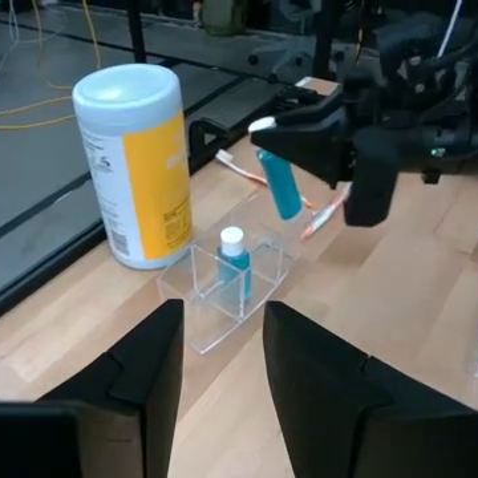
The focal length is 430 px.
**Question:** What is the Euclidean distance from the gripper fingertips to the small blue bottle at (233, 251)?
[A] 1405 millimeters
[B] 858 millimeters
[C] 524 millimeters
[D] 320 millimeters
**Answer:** [D] 320 millimeters

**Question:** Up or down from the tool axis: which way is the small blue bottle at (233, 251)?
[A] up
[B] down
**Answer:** [B] down

